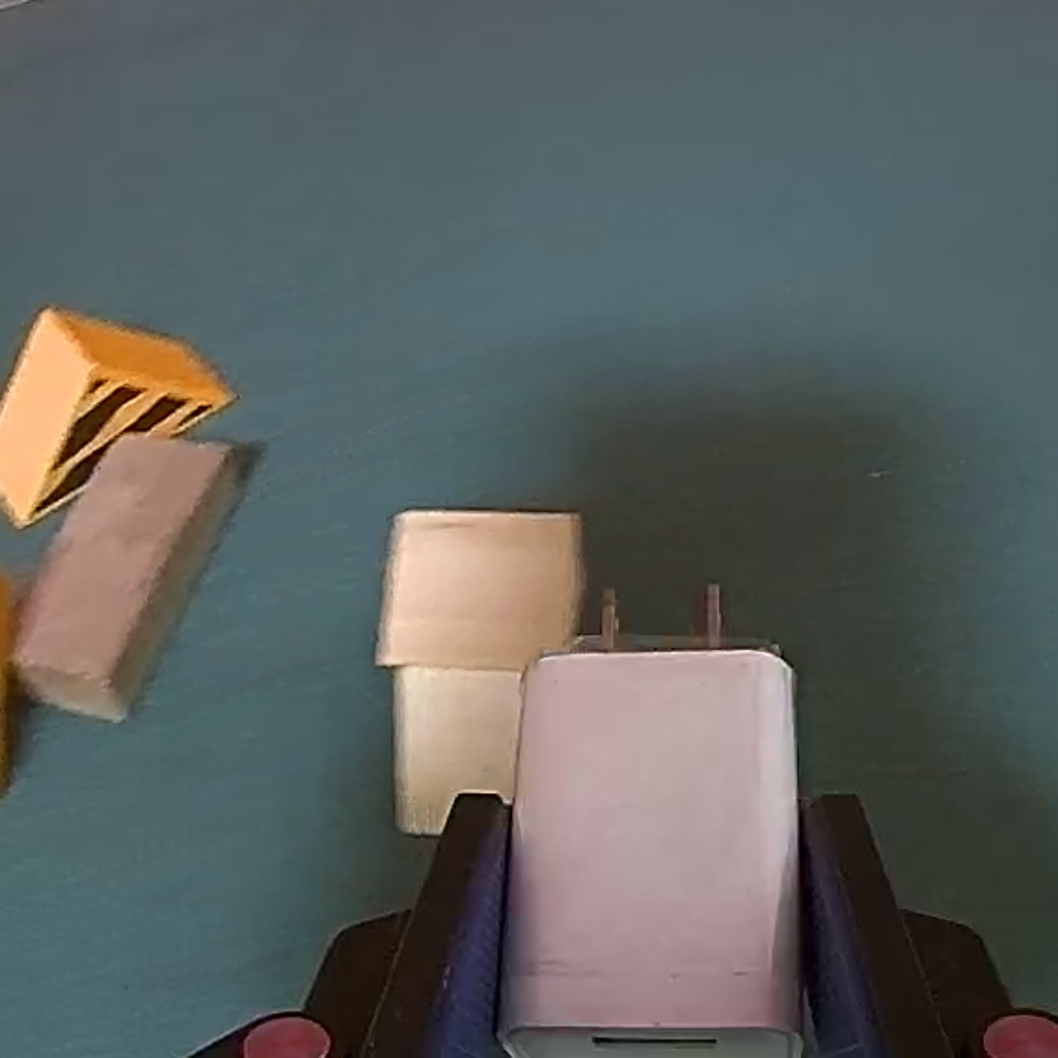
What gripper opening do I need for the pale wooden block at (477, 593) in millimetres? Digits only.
32
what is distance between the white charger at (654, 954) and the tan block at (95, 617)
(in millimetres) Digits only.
134
